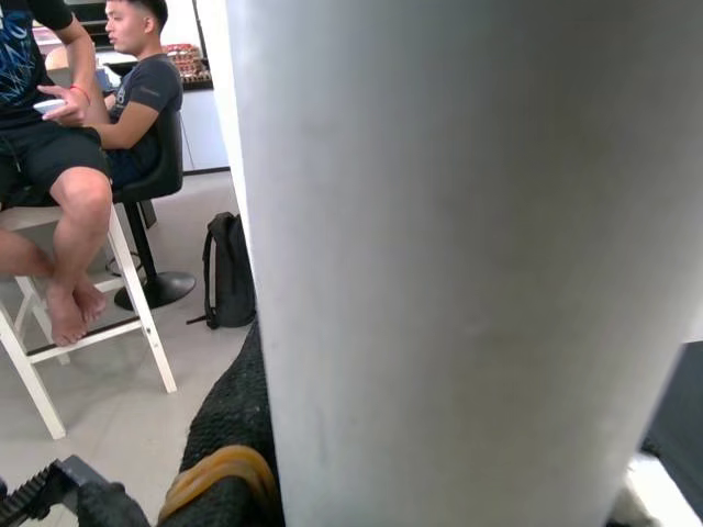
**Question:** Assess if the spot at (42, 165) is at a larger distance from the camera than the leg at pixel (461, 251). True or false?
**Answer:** True

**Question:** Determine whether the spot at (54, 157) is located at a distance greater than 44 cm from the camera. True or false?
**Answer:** True

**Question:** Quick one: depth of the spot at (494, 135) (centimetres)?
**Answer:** I'd say 4.2 cm.

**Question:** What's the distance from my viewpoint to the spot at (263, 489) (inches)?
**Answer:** The depth is 2.5 in.

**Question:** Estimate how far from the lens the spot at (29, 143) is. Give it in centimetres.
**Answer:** The spot at (29, 143) sits about 108.9 cm away.

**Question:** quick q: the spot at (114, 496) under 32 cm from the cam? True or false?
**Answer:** True

